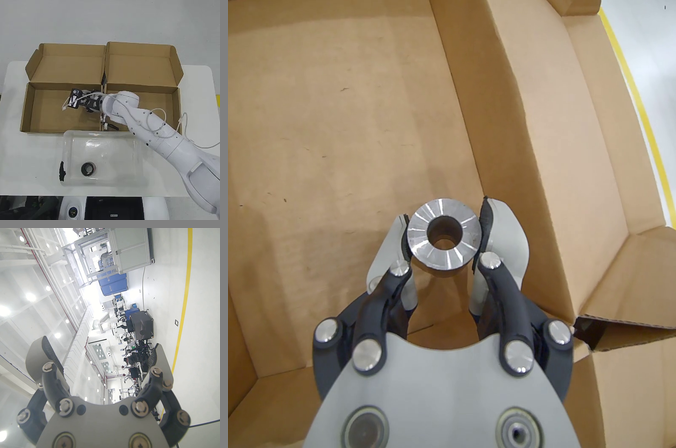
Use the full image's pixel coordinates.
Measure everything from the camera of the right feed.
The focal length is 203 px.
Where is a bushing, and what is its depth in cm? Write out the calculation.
Pixel: (416, 237)
Edges: (418, 261), (470, 209)
Span in the image = √((470 - 418)² + (261 - 209)²) = 74 px
Actual span ≈ 4.1 cm
Distance = focal length × actual span / span in the image = 203 × 4.1 / 74 = 11.2 cm
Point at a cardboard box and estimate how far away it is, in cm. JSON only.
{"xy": [315, 127], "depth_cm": 15.1}
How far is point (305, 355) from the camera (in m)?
0.139
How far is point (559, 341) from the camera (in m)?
0.066
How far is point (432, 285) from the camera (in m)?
0.164
